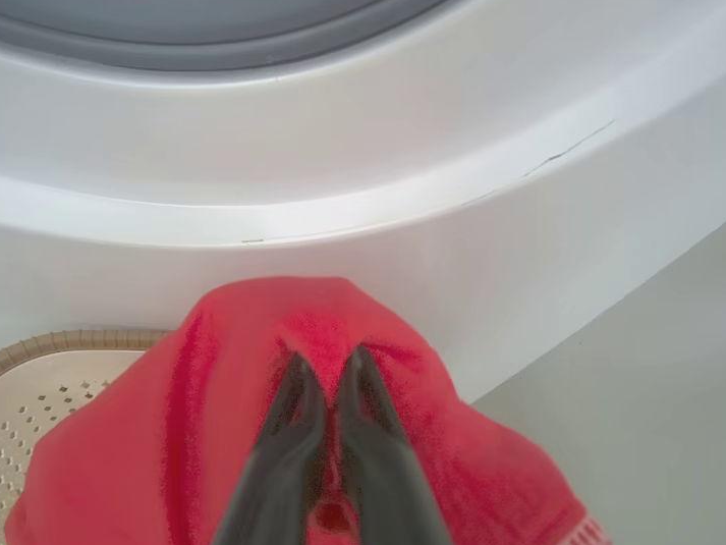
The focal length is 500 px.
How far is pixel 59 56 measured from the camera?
7.50 inches

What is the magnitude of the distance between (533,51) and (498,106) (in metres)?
0.024

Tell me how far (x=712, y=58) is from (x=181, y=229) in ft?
0.763

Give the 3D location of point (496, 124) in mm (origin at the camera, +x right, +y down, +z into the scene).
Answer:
(57, -63, 222)

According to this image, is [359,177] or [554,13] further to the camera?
[359,177]

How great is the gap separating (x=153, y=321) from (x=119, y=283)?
0.140 feet

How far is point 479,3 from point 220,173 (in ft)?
0.428

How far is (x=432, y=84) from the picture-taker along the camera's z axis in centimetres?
21.1

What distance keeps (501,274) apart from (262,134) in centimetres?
15.4

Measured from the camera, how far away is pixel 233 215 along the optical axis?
0.250m

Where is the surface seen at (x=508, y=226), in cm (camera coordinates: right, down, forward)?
(7.3, -2.2, 25.6)

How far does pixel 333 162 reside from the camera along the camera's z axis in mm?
238

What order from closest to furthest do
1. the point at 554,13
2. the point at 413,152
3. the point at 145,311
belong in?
the point at 554,13 < the point at 413,152 < the point at 145,311

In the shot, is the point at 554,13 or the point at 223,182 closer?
the point at 554,13

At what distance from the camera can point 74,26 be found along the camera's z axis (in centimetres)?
18.1

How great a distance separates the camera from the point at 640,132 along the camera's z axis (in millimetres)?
214

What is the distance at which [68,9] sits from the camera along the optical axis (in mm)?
177

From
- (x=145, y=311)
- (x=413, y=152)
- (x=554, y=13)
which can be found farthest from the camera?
(x=145, y=311)

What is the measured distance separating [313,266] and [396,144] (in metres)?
0.080

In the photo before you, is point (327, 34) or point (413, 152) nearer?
point (327, 34)

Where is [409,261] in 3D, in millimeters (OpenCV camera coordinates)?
(26, -5, 273)

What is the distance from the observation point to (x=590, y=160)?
0.225 metres

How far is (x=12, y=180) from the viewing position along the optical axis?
8.96 inches
